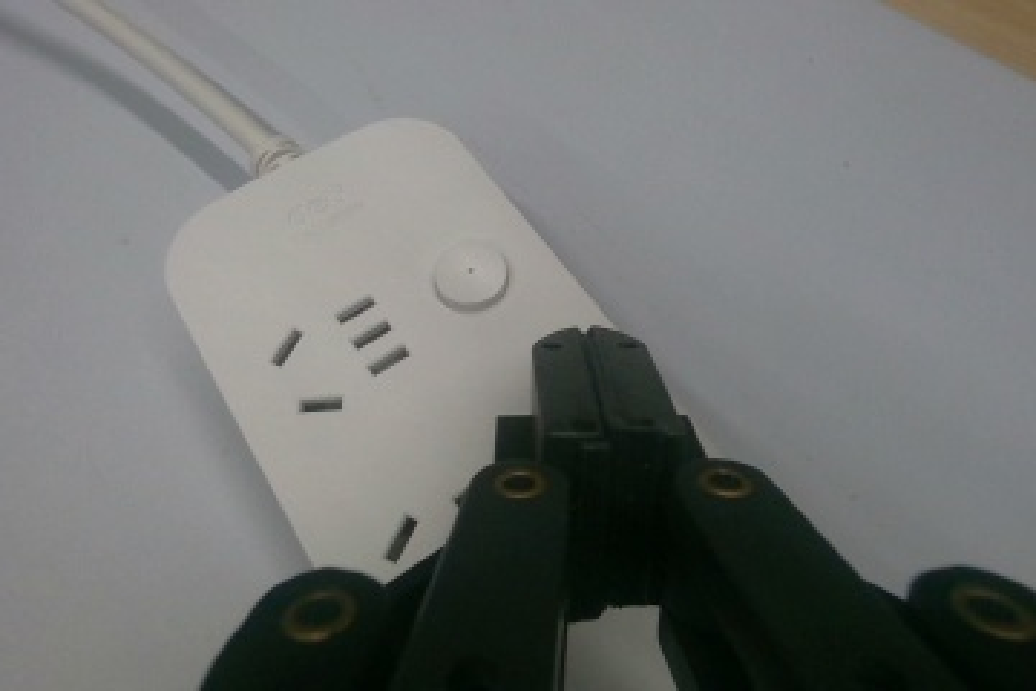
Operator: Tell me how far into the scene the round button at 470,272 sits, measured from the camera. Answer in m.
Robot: ~0.121 m
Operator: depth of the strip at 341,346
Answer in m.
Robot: ~0.116 m
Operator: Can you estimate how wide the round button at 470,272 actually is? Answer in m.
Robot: ~0.014 m
